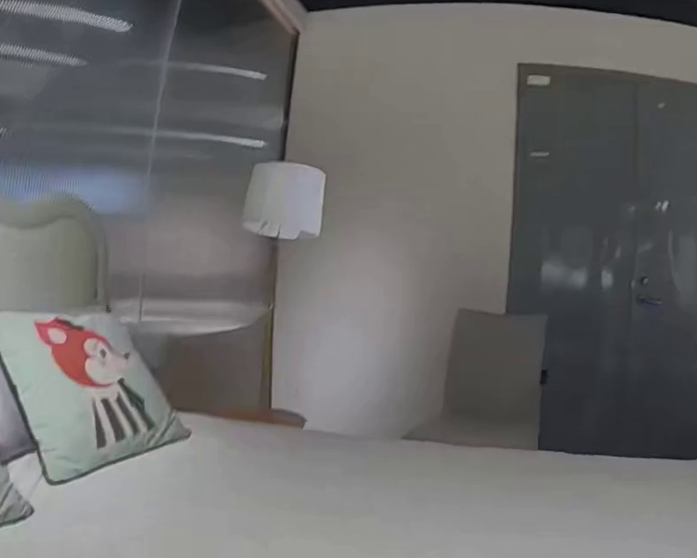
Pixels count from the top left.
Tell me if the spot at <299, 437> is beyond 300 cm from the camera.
No.
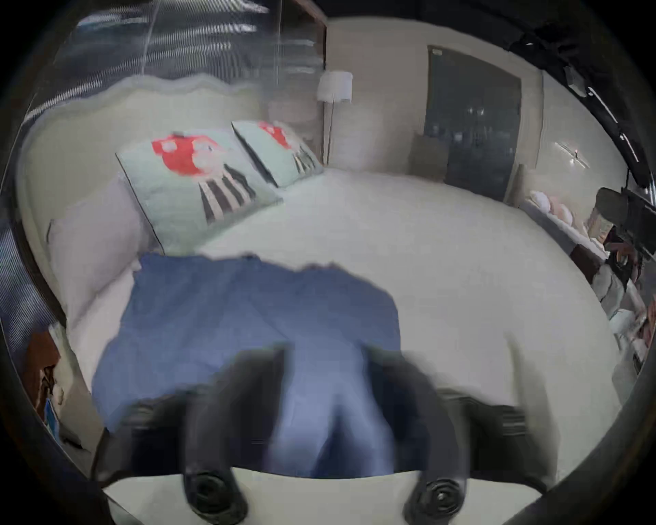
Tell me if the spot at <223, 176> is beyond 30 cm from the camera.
Yes.
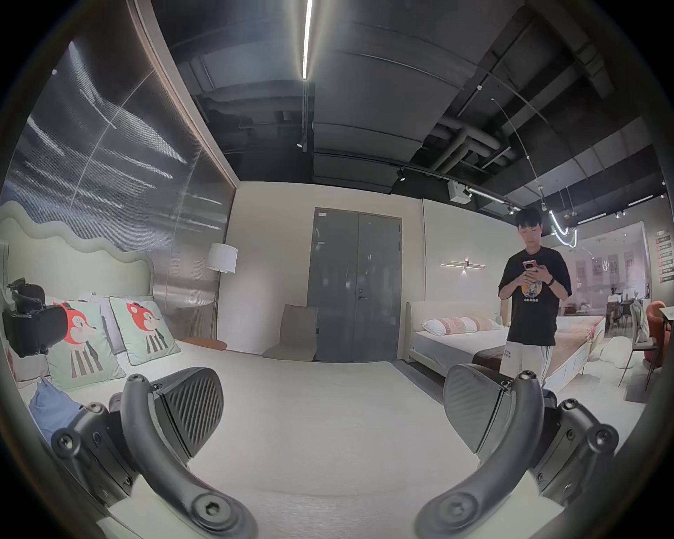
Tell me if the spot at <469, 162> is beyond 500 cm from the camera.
No.
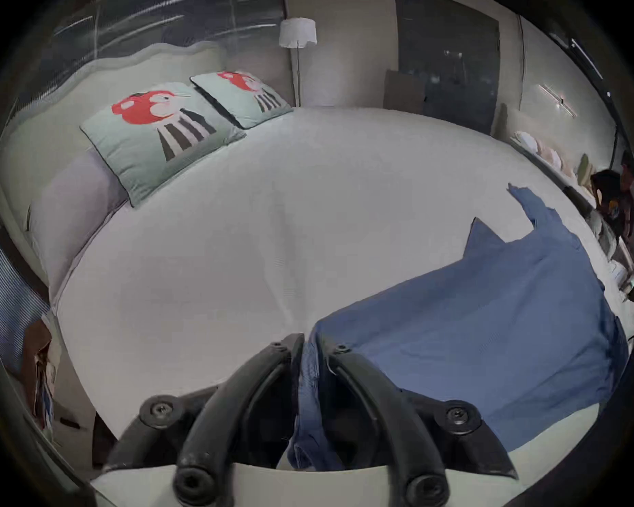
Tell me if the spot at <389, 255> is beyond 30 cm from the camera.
No.
